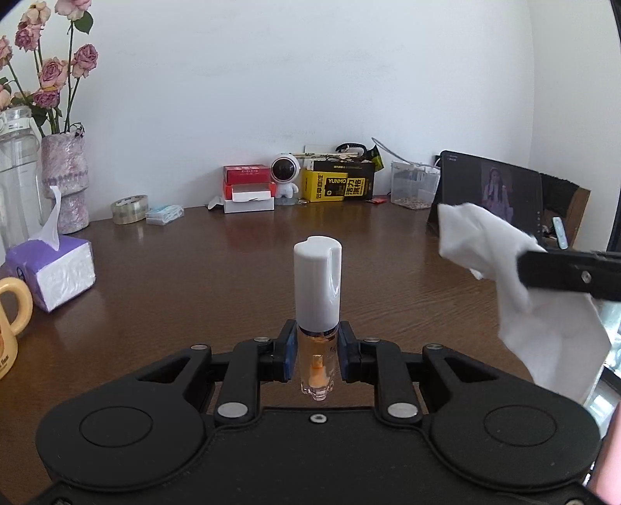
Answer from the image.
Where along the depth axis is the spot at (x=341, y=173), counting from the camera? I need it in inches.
Roughly 29.6 inches.

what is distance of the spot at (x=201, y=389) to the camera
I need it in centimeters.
Roughly 7.6 centimeters.

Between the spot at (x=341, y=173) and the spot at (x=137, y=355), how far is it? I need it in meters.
Roughly 0.660 meters.

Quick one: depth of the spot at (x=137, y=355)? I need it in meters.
Roughly 0.219 meters.

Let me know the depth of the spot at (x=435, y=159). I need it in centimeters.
Roughly 93.4 centimeters.

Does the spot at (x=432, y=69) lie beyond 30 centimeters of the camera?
Yes.

